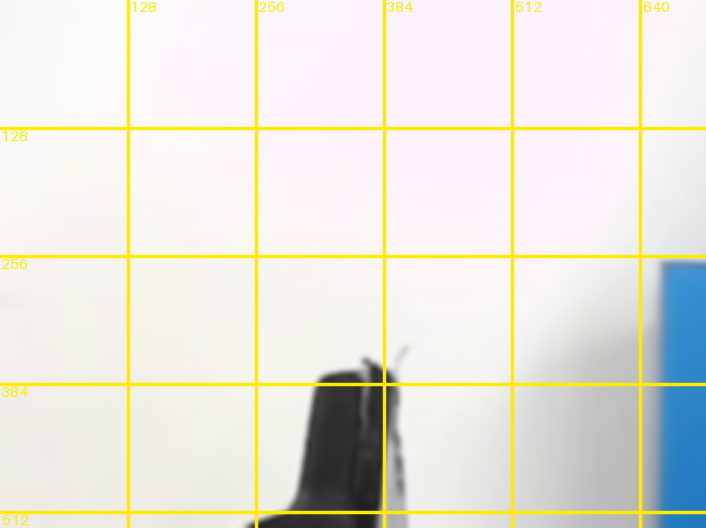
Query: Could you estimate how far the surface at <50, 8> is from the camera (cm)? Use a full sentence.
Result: In camera coordinates, the surface at <50, 8> has a depth of 24.3 centimetres.
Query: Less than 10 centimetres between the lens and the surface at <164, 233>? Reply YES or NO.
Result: NO
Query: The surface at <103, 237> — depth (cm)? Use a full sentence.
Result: The z-distance from the camera to the surface at <103, 237> is 23.5 centimetres.
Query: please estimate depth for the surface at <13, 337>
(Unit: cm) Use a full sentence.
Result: The distance between the lens and the surface at <13, 337> is 23.5 centimetres.
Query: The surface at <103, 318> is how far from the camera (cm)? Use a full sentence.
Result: The surface at <103, 318> sits 23.3 centimetres from the camera.
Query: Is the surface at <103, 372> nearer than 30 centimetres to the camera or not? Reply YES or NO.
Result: YES
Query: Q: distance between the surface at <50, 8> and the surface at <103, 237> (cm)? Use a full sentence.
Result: The segment joining the surface at <50, 8> and the surface at <103, 237> has a length of 3.7 centimetres.
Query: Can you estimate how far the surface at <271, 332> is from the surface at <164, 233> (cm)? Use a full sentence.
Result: The distance of the surface at <164, 233> from the surface at <271, 332> is about 2.2 centimetres.
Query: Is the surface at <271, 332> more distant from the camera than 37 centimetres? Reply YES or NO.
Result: NO
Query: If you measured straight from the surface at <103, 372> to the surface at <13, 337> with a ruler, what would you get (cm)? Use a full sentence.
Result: The real-world distance between the surface at <103, 372> and the surface at <13, 337> is approximately 1.5 centimetres.
